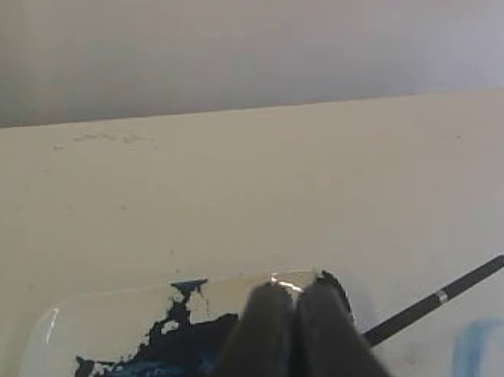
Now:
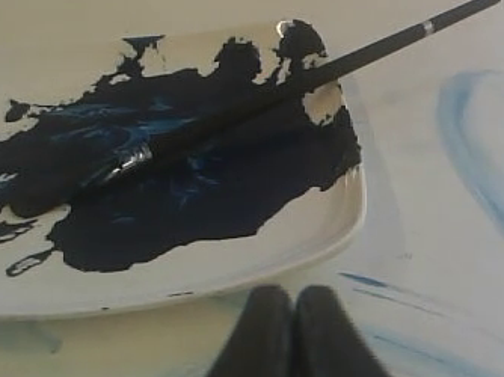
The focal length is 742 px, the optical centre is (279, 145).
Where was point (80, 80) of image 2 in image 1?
[136, 331]
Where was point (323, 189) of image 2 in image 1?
out of view
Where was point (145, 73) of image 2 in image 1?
[192, 318]
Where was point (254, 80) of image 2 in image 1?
hidden
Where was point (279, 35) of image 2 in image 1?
[310, 284]
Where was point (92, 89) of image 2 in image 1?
[147, 341]
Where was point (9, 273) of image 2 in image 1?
out of view
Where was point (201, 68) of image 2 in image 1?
[240, 314]
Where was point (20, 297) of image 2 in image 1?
out of view
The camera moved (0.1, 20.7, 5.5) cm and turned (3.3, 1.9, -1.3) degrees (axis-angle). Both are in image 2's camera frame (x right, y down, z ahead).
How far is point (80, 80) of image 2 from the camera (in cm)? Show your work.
Match in image 1: (136, 331)
Lens distortion: small
Corrected for the turn = (136, 331) rotated by (-3.3, -1.9, 1.3) degrees = (103, 375)
Disparity in y = 375 - 80 = 295 px
Pixels from centre = 375 - 145 = 230 px
Depth = (focal length * move down - pixels from centre * move ahead) / disparity = (742 * 20.7 - 230 * 5.5) / 295 = (15359.4 - 1265) / 295 = 14094.4 / 295 = 47.8 cm
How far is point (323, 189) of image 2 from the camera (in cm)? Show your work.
Match in image 1: out of view, so can't triangulate
Depth: about 37.8 cm
